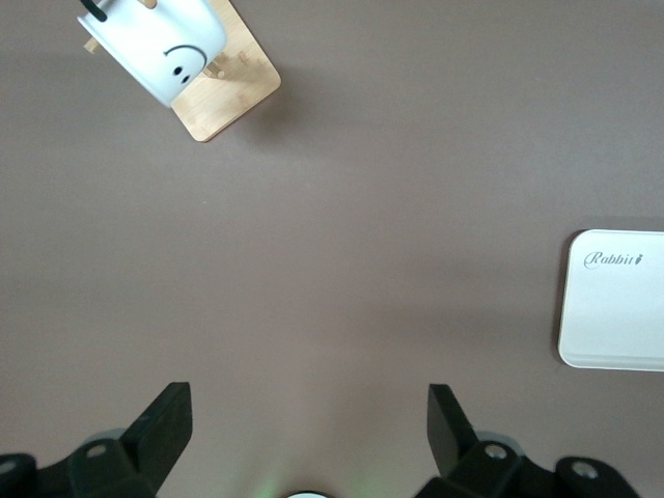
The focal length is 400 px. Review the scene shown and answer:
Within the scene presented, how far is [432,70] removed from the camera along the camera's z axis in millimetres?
592

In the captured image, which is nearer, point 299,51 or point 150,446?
point 150,446

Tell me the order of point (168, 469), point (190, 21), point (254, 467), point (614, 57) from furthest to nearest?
point (254, 467)
point (614, 57)
point (190, 21)
point (168, 469)

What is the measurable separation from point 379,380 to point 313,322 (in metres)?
0.145

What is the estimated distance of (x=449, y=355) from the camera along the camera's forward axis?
650mm

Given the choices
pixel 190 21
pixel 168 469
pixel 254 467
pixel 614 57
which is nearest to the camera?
pixel 168 469

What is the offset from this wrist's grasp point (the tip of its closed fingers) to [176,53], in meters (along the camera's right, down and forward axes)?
(-0.120, -0.226, 0.163)

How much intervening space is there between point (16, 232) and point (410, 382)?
27.02 inches

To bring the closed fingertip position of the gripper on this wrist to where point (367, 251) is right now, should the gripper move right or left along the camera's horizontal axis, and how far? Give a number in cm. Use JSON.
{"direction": "right", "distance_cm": 6.1}

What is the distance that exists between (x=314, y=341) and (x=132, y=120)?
449mm

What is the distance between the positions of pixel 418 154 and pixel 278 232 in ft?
0.810

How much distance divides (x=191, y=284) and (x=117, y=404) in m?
0.252

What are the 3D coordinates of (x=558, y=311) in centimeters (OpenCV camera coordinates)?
(35.4, 9.3, 63.4)

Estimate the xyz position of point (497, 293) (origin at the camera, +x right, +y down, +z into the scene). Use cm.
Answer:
(25.6, 6.3, 63.3)

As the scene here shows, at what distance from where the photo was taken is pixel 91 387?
2.228 feet

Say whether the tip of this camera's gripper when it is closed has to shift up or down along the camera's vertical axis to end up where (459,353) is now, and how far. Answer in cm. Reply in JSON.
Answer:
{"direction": "down", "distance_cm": 9.9}

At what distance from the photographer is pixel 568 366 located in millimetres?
645

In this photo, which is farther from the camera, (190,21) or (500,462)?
(190,21)

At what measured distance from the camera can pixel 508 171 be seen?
23.93 inches

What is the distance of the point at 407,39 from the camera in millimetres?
587

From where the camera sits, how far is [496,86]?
23.30 inches

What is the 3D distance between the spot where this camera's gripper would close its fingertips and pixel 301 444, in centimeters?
58.1

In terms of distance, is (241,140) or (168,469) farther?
(241,140)

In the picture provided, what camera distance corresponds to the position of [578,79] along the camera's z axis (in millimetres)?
586

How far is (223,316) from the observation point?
654 mm

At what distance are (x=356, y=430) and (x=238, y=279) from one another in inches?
12.60

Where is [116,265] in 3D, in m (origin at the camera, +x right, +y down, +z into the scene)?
(-0.355, 0.019, 0.648)
